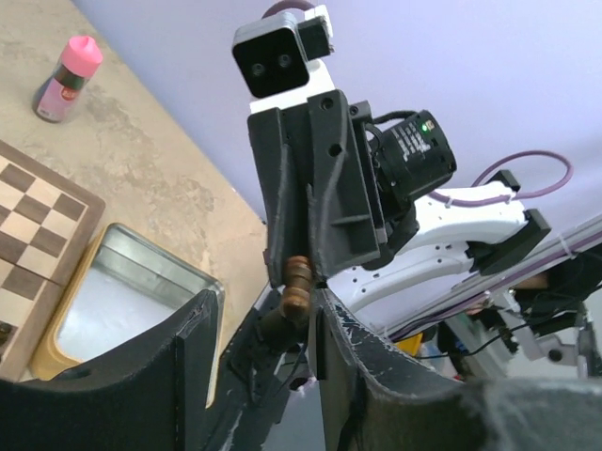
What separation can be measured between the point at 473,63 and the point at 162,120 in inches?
22.14

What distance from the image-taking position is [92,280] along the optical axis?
46.9cm

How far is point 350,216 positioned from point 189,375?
0.15m

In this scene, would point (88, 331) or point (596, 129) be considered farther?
point (596, 129)

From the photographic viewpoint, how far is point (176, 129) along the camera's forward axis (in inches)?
30.89

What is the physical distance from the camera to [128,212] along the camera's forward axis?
0.57 meters

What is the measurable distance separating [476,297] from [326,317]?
0.79 m

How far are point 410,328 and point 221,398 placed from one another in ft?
1.63

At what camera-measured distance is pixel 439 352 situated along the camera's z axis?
3.212 ft

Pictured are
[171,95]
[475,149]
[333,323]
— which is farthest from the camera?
[171,95]

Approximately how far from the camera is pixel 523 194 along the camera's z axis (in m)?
0.74

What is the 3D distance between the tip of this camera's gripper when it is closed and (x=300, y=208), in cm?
7.9

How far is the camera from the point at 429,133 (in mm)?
304

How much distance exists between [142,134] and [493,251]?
58.3 cm

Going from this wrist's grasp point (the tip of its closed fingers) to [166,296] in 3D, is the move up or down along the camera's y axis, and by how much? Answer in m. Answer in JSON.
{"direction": "down", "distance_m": 0.070}

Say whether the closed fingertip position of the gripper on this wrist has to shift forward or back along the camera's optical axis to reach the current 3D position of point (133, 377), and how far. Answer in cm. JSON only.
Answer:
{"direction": "back", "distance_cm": 7.9}

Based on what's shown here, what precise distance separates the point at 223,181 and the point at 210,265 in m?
0.23

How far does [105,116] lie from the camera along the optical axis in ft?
2.14

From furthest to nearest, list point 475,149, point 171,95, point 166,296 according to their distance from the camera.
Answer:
point 171,95
point 475,149
point 166,296

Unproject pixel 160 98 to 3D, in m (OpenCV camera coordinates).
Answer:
(-0.297, -0.269, 0.845)

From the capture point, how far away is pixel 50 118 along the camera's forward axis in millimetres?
549

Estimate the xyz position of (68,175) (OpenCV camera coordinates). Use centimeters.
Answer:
(-31.2, -6.7, 53.0)

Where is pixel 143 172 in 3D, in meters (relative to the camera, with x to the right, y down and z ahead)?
(-0.256, -0.086, 0.648)

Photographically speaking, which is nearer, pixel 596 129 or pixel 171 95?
pixel 596 129

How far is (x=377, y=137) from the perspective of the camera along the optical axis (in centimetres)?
31.7

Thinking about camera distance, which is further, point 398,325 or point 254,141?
point 398,325

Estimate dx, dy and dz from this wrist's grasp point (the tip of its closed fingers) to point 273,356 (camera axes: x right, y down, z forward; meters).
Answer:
(-0.031, 0.175, 0.471)
